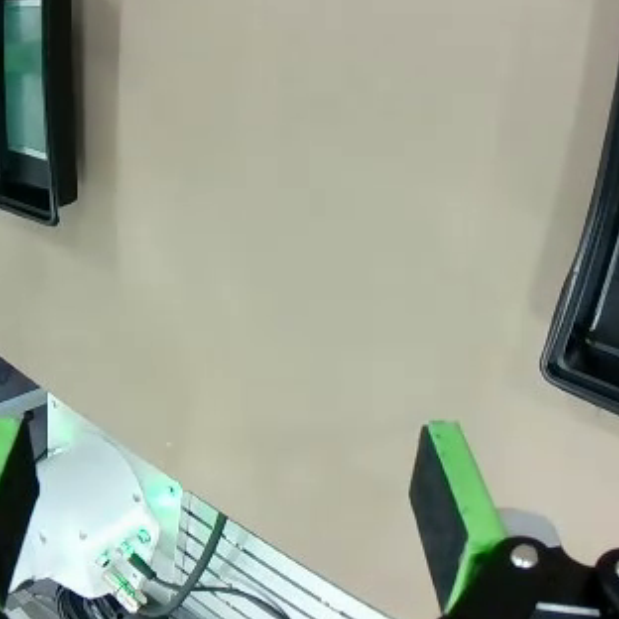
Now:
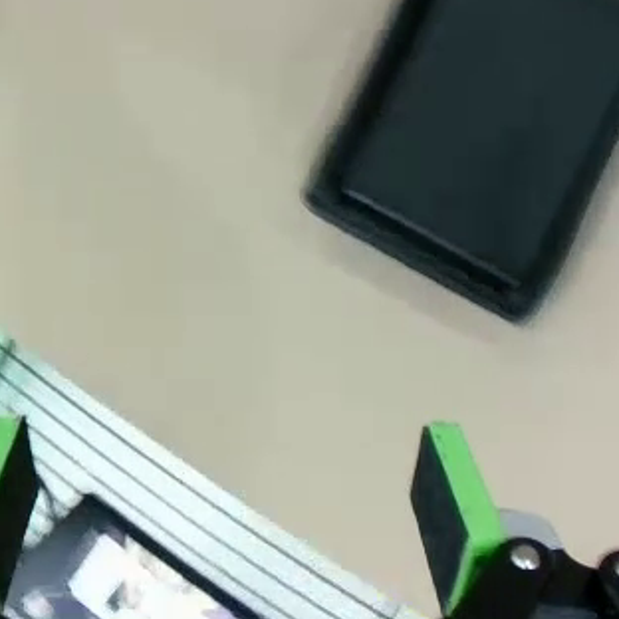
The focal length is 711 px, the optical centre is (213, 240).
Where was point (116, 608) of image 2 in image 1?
out of view
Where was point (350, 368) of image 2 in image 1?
[611, 537]
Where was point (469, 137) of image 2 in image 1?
out of view
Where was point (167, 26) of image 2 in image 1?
[326, 156]
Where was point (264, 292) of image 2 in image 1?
[502, 463]
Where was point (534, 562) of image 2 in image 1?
on the gripper
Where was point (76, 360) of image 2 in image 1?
[297, 538]
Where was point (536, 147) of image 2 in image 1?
out of view
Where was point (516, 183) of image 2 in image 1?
out of view
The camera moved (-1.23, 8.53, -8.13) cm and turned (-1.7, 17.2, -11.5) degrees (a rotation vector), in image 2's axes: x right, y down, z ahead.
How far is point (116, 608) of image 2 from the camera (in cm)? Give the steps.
Match in image 1: out of view, so can't triangulate
Depth by eye ~ 60.4 cm
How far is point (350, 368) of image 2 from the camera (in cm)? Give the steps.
Match in image 1: (611, 537)
Lens distortion: too large to triangulate
Depth by eye ~ 40.9 cm
